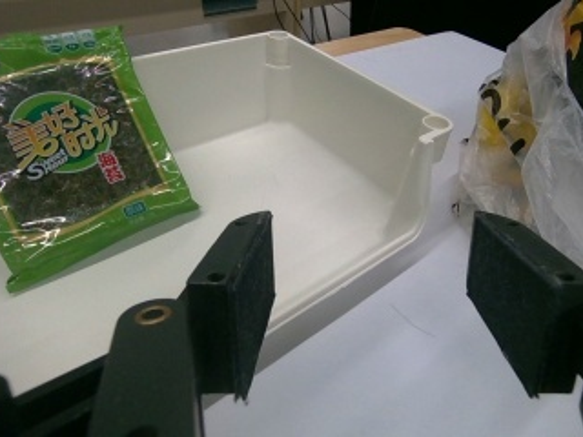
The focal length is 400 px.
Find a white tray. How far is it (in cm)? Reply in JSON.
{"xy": [303, 144], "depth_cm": 35.2}
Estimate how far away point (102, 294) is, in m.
0.23
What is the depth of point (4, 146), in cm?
21.8
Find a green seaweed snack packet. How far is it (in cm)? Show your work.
Pixel: (59, 150)
Endpoints: (10, 37), (103, 247)
Size in the image = sqrt((103 - 10)**2 + (247 - 37)**2) = 230 px
True size ~ 13.0 cm
Depth = focal length * true size / size in the image = 400 * 13.0 / 230 = 22.6 cm
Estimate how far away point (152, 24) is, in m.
1.30
